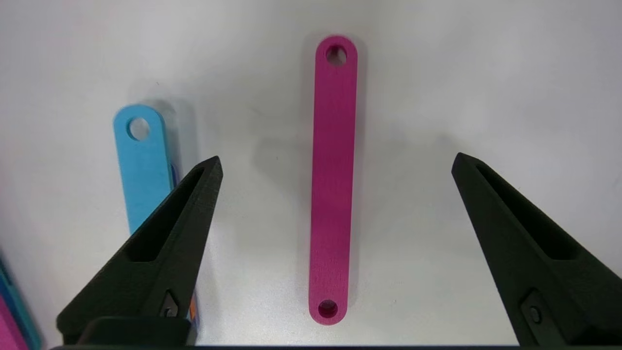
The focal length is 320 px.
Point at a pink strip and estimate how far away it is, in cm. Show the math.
Location: (336, 77)
Endpoints: (327, 324), (337, 36)
Span in the image = √((337 - 327)² + (324 - 36)²) = 288 px
Real span ≈ 12.8 cm
Distance = focal length · real span / span in the image = 320 · 12.8 / 288 = 14.2 cm
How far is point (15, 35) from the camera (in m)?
0.137
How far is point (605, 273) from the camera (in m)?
0.073
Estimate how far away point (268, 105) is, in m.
0.142
